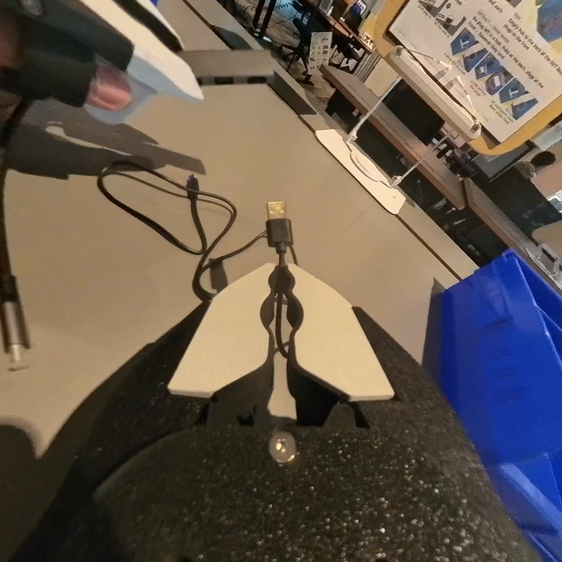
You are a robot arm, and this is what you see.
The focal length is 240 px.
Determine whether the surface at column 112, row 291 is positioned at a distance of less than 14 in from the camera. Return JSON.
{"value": true}

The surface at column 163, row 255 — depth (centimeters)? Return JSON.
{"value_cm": 16.9}

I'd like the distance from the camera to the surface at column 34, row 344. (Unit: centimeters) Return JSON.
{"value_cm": 11.2}

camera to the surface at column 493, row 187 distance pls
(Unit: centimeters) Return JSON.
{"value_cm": 188.3}

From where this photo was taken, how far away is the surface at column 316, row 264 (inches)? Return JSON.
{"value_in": 10.1}

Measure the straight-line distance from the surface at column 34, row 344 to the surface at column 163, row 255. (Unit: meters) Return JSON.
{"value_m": 0.081}

